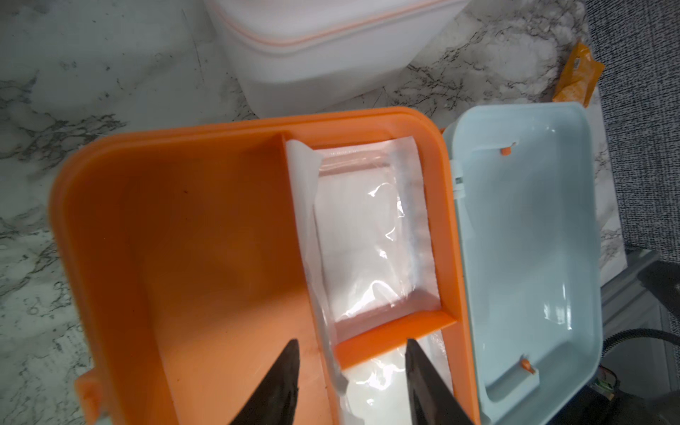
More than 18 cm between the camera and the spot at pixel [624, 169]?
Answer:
yes
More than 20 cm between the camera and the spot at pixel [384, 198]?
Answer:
no
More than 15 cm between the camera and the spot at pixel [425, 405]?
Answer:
no
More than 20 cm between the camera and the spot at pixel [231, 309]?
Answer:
no
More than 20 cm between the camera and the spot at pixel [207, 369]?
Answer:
no
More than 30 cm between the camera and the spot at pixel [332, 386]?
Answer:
no
